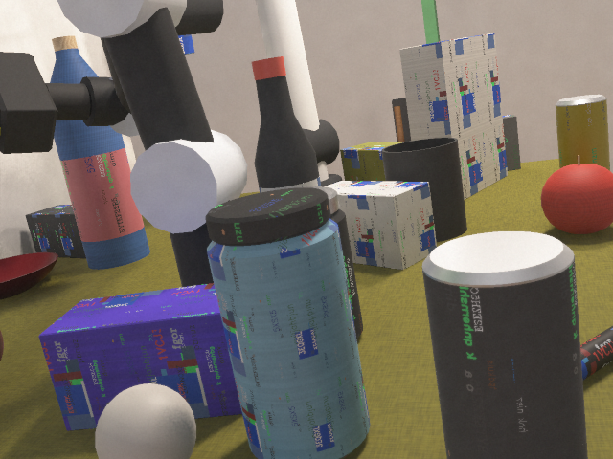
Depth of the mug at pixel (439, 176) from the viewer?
The estimated depth of the mug at pixel (439, 176) from the camera is 701 mm.
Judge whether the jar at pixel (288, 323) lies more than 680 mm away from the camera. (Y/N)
N
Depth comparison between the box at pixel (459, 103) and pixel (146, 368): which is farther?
Between the box at pixel (459, 103) and pixel (146, 368), the object deeper in the scene is the box at pixel (459, 103).
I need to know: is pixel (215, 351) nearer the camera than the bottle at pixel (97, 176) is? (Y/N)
Y
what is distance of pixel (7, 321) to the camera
As far as I can tell, pixel (7, 321) is 703 mm from the camera.
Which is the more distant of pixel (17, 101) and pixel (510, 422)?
Between pixel (17, 101) and pixel (510, 422), the object deeper in the scene is pixel (17, 101).
